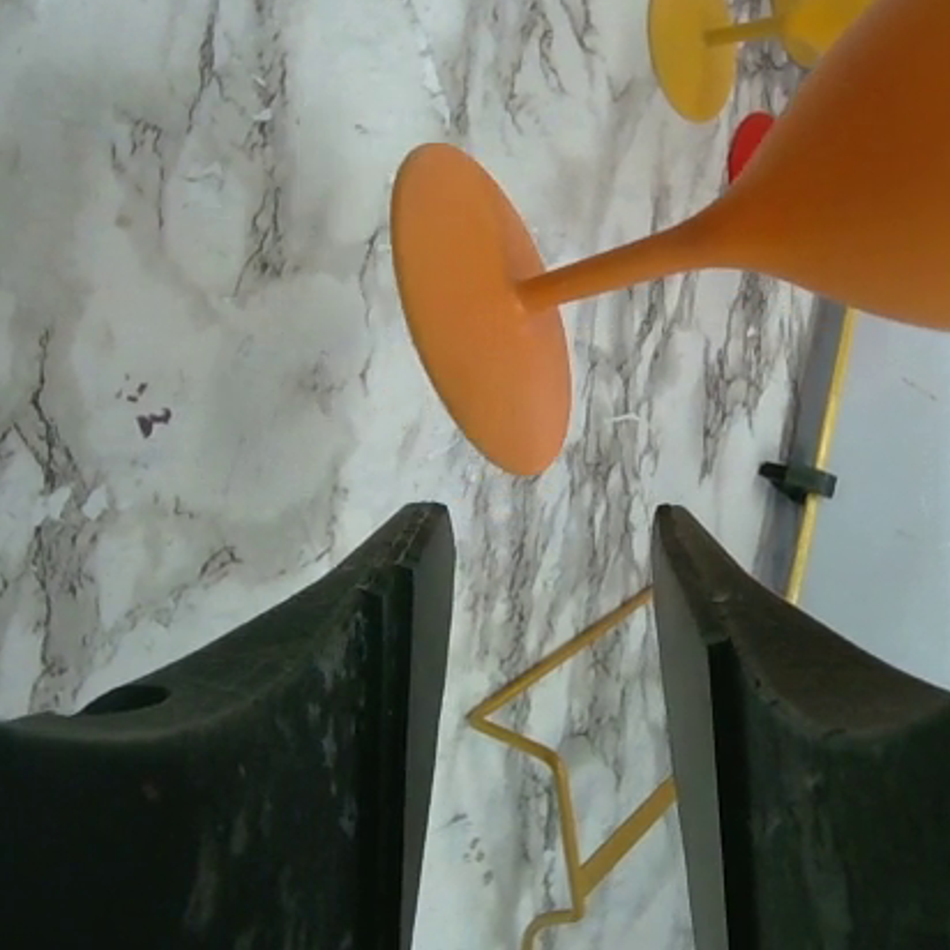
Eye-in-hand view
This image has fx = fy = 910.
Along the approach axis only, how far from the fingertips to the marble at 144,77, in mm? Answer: 140 mm
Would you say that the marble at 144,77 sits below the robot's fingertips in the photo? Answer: no
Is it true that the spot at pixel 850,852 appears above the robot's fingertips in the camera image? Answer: no
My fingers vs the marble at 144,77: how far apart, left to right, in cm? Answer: left: 11 cm
